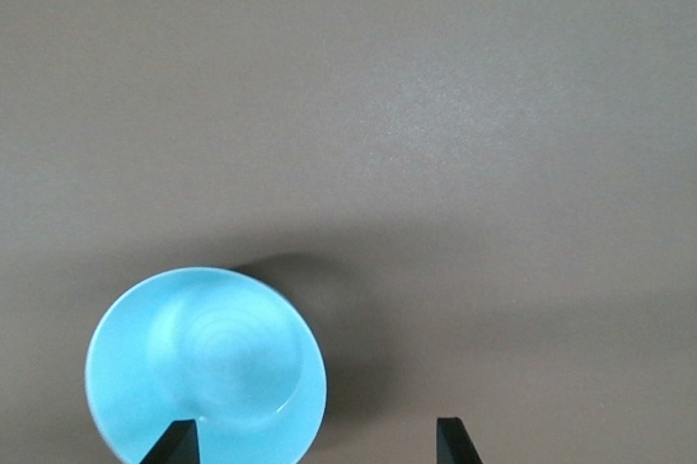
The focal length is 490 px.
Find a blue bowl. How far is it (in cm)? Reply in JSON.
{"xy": [201, 343], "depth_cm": 28.2}
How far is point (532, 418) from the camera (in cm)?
28.7
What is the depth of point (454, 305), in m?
0.277
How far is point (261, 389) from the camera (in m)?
0.284
